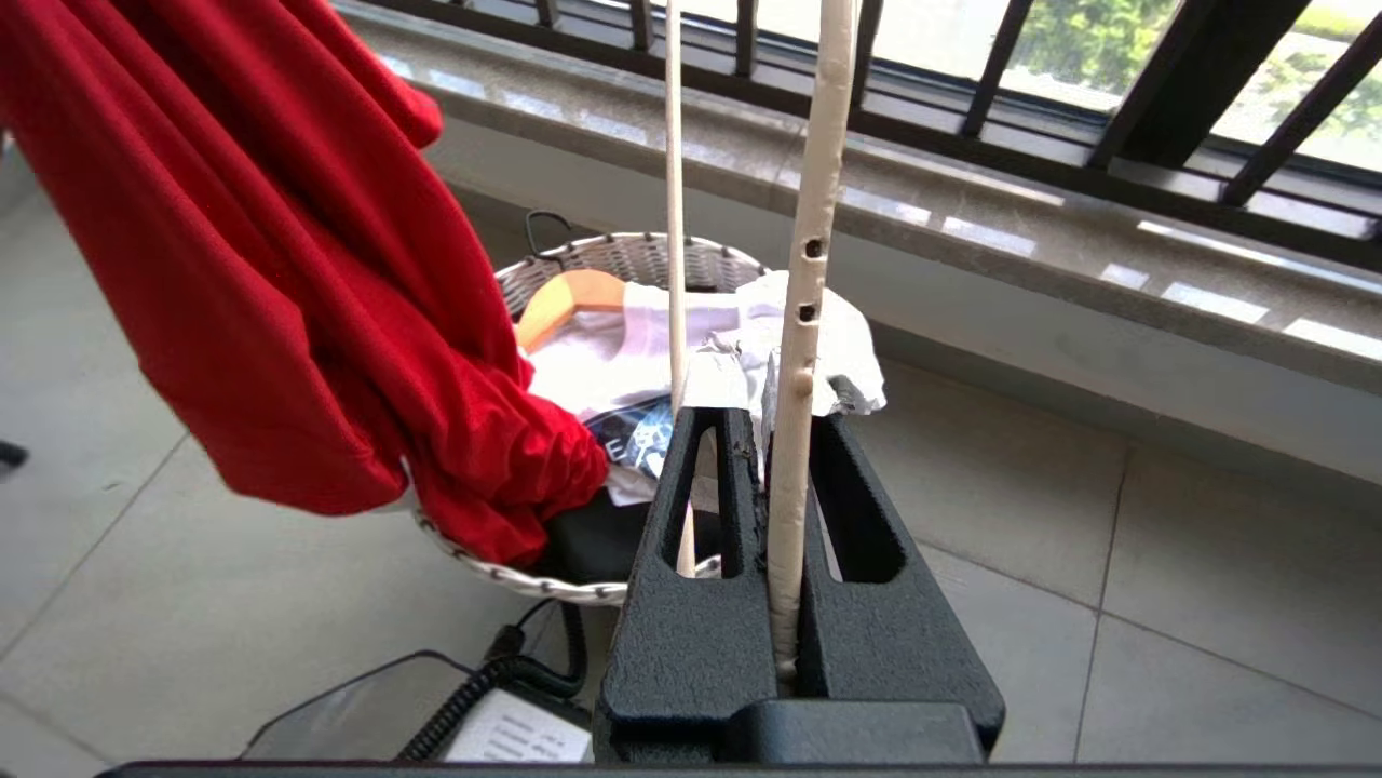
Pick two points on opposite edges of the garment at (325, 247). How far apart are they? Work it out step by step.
Actual size ≈ 16.8 cm
Endpoints: (138, 356), (440, 181)
Size in the image = √((440 − 138)² + (356 − 181)²) = 349 px
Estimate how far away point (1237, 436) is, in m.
0.838
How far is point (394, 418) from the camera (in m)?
0.402
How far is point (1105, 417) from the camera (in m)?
0.908
